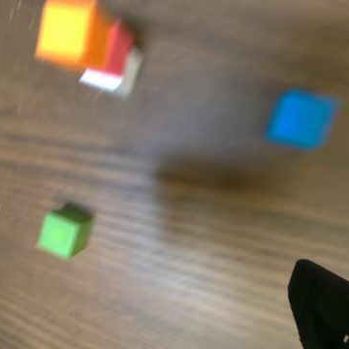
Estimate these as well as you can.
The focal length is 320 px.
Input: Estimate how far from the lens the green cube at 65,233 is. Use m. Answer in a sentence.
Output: The green cube at 65,233 appears at a camera distance of 0.233 meters.
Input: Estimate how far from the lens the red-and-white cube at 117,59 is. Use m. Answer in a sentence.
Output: The red-and-white cube at 117,59 appears at a camera distance of 0.203 meters.
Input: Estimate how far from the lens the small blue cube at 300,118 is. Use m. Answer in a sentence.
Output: The small blue cube at 300,118 appears at a camera distance of 0.178 meters.
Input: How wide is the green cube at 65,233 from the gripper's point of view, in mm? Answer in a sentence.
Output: The physical width of the green cube at 65,233 comes out to 38 millimeters.
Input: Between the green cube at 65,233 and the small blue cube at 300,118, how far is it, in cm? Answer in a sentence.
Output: Between the small blue cube at 300,118 and the green cube at 65,233, the distance is 17.2 centimeters.
